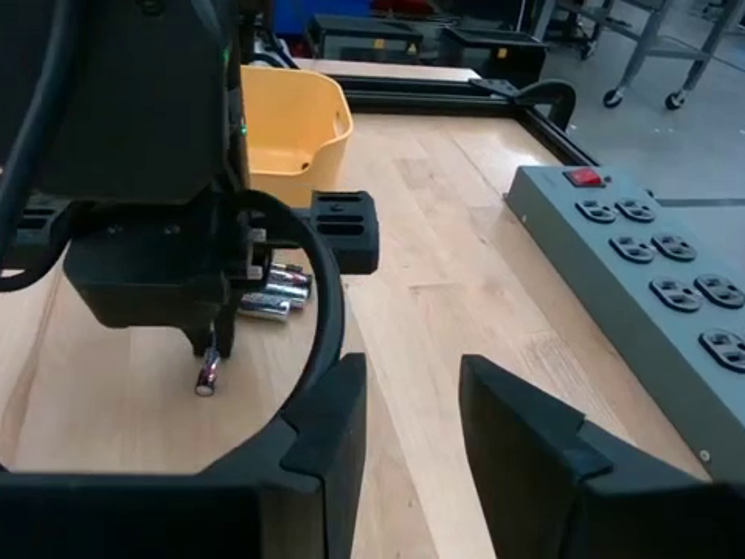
**Question:** Are you pointing at the yellow plastic tray at (297, 114) closely enough that the miss is under 2 inches? Return a boolean.
**Answer:** false

**Question:** What is the depth gap between the gripper fingertips and the yellow plastic tray at (297, 114), along the approach direction only? Round it.
**Answer:** 16 inches

